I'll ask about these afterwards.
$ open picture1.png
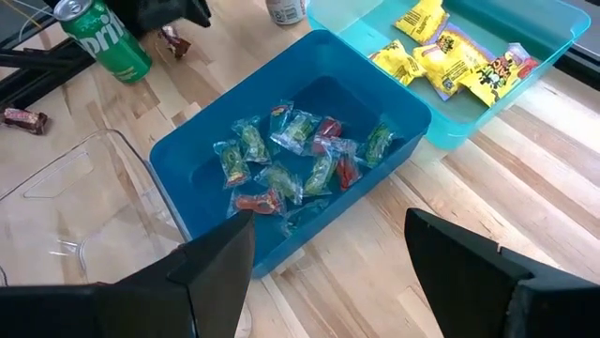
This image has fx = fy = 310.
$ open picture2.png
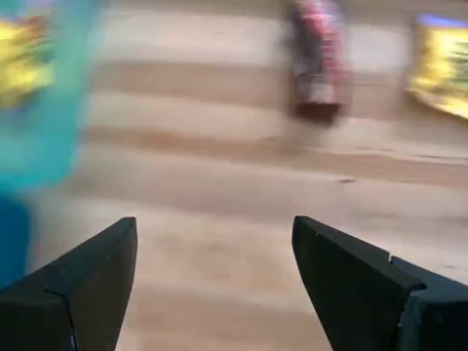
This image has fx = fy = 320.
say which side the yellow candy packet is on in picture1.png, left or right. right
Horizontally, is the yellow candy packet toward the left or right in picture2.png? right
